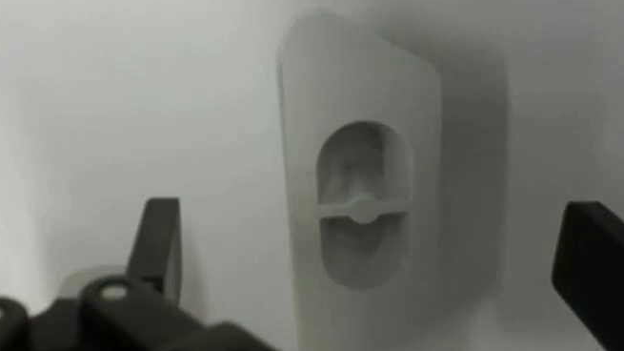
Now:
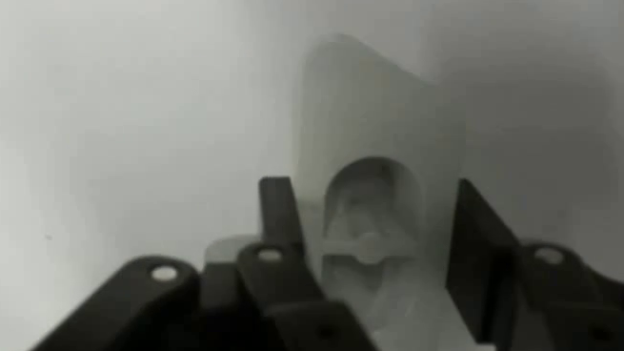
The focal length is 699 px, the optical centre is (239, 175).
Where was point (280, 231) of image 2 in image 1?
on the gripper
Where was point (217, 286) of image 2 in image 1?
on the gripper
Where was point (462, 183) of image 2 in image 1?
moved
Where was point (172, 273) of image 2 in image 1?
on the gripper
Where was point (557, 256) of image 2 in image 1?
on the gripper
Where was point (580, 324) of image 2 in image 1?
on the gripper
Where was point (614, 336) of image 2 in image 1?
on the gripper
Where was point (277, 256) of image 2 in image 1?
on the gripper
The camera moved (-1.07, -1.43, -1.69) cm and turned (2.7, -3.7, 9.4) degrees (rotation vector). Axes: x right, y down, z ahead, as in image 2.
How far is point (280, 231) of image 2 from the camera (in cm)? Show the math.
Match in image 1: it moves with the camera, so can't triangulate
Depth by eye ~ 13.9 cm
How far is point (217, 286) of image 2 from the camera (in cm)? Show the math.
Match in image 1: it moves with the camera, so can't triangulate
Depth by eye ~ 12.6 cm
